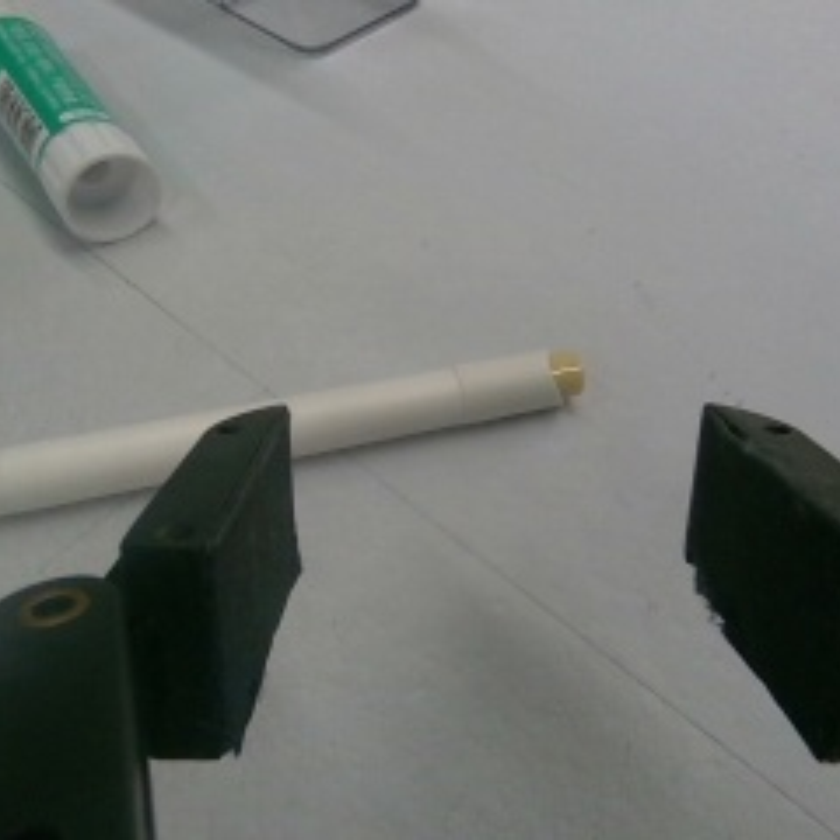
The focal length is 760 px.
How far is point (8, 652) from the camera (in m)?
0.061
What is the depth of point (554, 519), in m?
0.156
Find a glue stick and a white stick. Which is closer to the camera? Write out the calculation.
Glue stick: pixel (85, 155), depth ≈ 17.5 cm
White stick: pixel (47, 474), depth ≈ 14.2 cm
Comparison: 14.2 < 17.5
Answer: white stick
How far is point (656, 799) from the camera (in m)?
0.126
